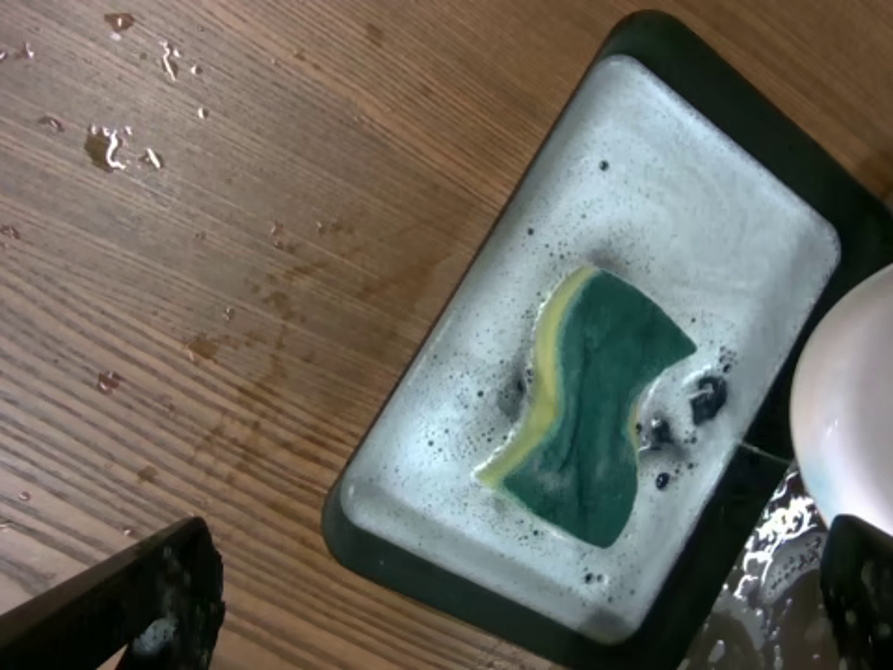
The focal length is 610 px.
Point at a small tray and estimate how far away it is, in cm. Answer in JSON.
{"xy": [679, 192], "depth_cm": 30.6}
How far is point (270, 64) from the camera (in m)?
0.256
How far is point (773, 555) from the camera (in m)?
0.336
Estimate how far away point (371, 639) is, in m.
0.283
